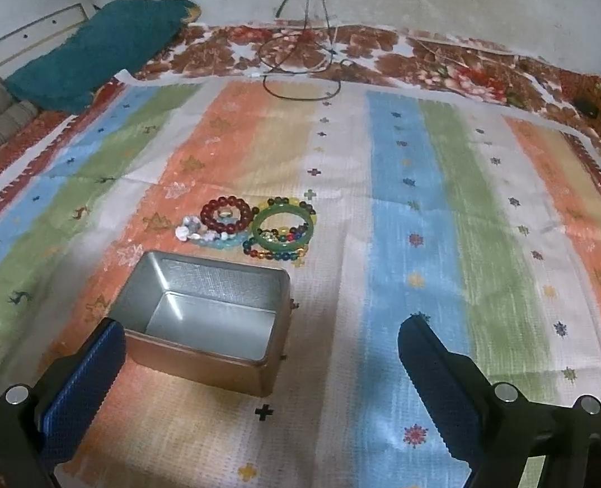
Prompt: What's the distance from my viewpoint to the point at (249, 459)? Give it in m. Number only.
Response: 0.231

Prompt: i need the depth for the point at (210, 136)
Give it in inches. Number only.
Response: 22.2

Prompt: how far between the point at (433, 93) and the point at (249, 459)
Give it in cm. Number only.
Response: 80.2

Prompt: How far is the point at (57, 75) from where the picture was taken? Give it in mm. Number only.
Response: 665

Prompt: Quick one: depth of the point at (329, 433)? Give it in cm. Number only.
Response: 25.1

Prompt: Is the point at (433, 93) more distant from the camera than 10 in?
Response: Yes

